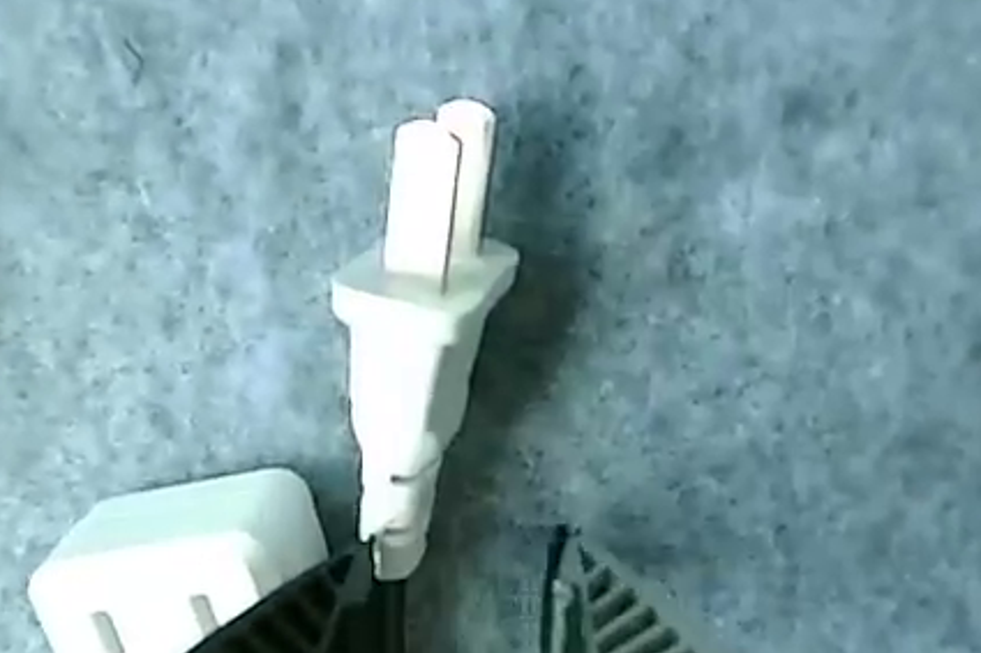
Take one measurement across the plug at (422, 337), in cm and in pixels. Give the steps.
Real span ~ 1.5 cm
Edge pixels: (333, 308), (474, 354)
Span in the image = sqrt((474 - 333)**2 + (354 - 308)**2) = 148 px
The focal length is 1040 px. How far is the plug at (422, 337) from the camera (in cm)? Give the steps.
Depth = focal length * real span / span in the image = 1040 * 1.5 / 148 = 10.5 cm
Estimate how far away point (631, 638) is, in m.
0.106
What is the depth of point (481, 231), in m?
0.109
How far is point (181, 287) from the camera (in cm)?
12.5
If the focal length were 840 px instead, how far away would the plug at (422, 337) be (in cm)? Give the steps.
Depth = focal length * real span / span in the image = 840 * 1.5 / 148 = 8.5 cm
